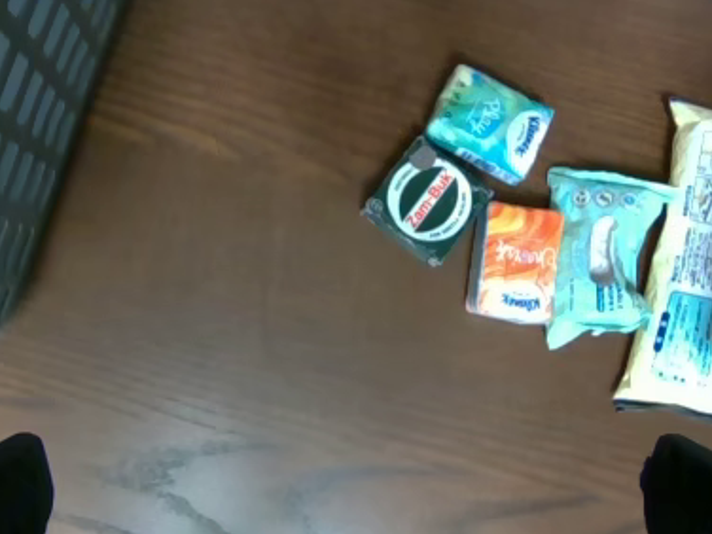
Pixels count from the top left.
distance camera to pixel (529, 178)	0.44 meters.
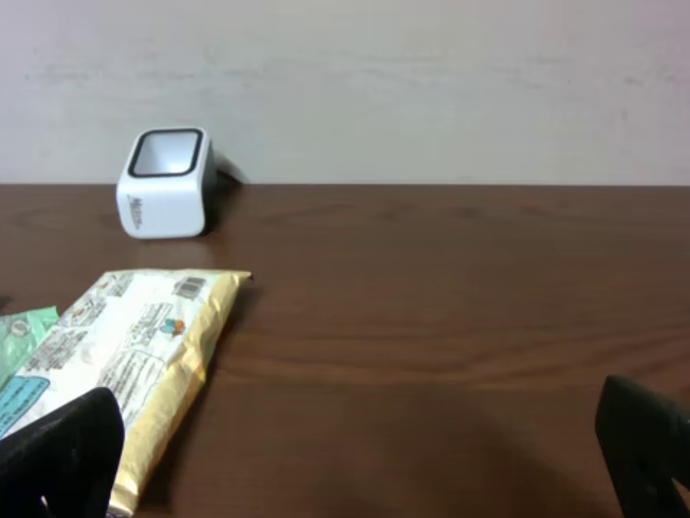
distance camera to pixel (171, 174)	0.48 meters.
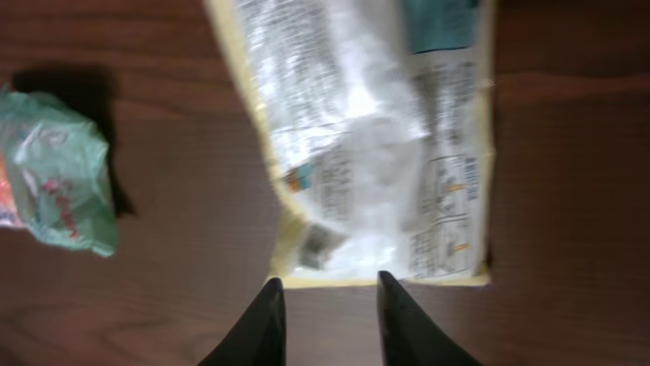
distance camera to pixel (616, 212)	0.17 meters.
